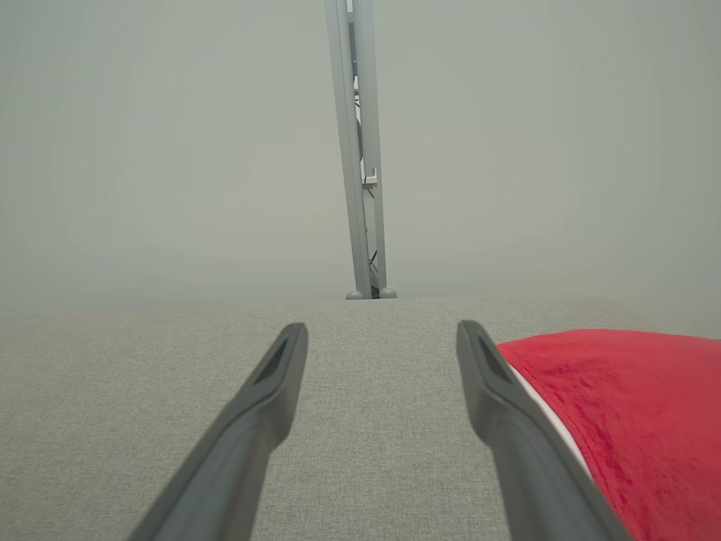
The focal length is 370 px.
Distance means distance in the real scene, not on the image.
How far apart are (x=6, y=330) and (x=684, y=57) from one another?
46.82 inches

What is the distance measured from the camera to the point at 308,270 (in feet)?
2.70

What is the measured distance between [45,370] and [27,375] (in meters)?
0.02

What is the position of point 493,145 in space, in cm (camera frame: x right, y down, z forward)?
(24.9, -23.3, 69.9)

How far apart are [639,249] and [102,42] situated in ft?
3.59

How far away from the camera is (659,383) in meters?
0.25

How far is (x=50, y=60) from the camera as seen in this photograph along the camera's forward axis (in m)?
0.69

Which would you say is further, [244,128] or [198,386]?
[244,128]

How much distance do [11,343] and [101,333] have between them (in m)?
0.14

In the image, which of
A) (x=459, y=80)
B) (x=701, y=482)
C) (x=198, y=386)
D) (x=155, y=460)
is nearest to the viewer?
(x=701, y=482)

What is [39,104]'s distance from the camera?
2.357ft

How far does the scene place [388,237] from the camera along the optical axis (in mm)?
788

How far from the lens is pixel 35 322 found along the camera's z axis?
581 millimetres

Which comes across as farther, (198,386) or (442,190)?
(442,190)

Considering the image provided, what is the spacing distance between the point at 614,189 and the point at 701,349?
20.78 inches

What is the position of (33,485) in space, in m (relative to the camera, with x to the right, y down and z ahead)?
(-0.258, 0.169, 0.278)

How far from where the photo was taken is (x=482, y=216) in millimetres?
750

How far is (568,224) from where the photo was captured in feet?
2.42

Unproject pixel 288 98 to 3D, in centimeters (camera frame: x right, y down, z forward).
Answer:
(-13.0, -31.1, 69.9)

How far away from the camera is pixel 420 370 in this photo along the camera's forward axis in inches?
14.27

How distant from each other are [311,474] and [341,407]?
0.223 feet

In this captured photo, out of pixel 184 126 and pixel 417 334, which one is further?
pixel 184 126

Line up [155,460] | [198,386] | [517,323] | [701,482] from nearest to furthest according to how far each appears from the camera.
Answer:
[701,482], [155,460], [198,386], [517,323]
